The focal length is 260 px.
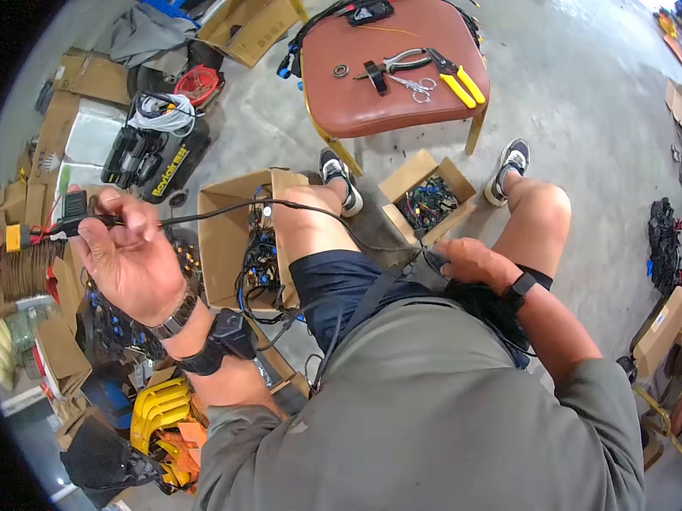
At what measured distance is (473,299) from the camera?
436 millimetres

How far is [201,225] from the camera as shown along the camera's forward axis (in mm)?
798

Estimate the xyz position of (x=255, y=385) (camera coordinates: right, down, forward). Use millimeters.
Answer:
(-113, 163, 292)

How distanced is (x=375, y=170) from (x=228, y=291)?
70.1 cm

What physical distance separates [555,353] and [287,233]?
48.0cm

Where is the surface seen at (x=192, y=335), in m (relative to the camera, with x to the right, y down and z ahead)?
(-0.156, 0.081, 0.231)

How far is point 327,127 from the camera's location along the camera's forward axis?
1.619ft

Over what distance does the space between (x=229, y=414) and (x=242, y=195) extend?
0.741 meters

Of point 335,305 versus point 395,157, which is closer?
point 335,305

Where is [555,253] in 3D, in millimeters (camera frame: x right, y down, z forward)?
(380, -6, 353)

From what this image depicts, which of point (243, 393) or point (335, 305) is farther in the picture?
point (335, 305)

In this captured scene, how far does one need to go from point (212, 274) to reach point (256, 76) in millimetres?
943

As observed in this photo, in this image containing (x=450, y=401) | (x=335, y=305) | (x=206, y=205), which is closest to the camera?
(x=450, y=401)

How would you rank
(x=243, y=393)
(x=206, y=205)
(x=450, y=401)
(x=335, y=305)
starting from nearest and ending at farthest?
(x=450, y=401), (x=243, y=393), (x=335, y=305), (x=206, y=205)

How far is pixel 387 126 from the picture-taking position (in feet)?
1.519

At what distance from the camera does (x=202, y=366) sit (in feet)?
0.779

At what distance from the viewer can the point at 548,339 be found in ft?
0.847

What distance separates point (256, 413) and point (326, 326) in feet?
0.777

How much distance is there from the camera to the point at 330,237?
493 mm

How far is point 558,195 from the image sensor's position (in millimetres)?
346

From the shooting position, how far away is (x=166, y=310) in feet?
0.643

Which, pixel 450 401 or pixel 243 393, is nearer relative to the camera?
pixel 450 401

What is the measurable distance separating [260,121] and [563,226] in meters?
1.161
